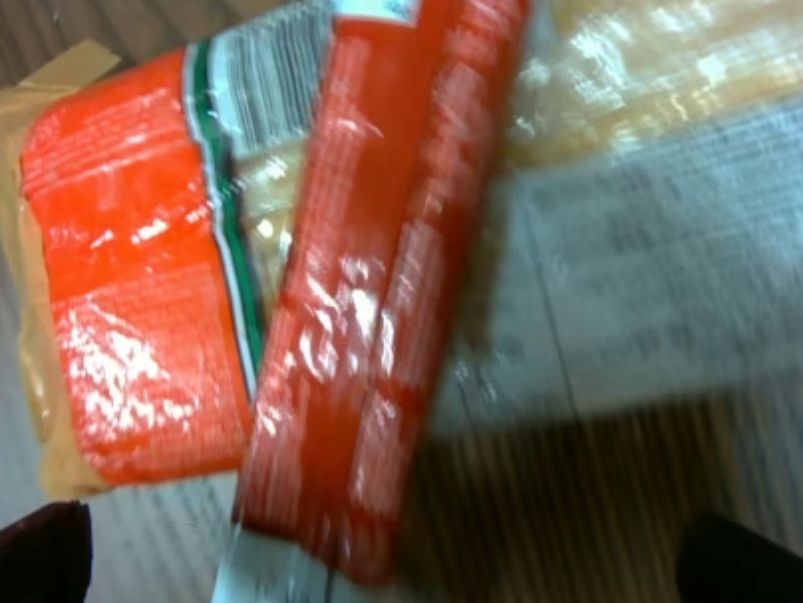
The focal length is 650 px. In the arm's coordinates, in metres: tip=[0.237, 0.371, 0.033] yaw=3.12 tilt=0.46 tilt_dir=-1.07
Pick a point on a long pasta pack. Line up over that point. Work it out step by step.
Long pasta pack: at (366, 257)
Spot straight below the gripper: (387, 536)
Error right in the image ≈ -0.003 m
Error up in the image ≈ 0.042 m
Image right, in the arm's axes = (cos(yaw), sin(yaw)) = (cos(3.12), sin(3.12)) = (-1.000, 0.022)
Image up, in the arm's axes = (-sin(yaw), cos(yaw)) = (-0.022, -1.000)
Move = error right × image right + error up × image up = -0.003 × (-1.000, 0.022) + 0.042 × (-0.022, -1.000) = (0.002, -0.042) m
New position = tip + move = (0.237, 0.371) + (0.002, -0.042) = (0.239, 0.329) m
Length of the move = √(0.002² + (-0.042)²) = 0.042 m
Already lined up (within 0.02 m)? 0.042 ≥ 0.02, so no
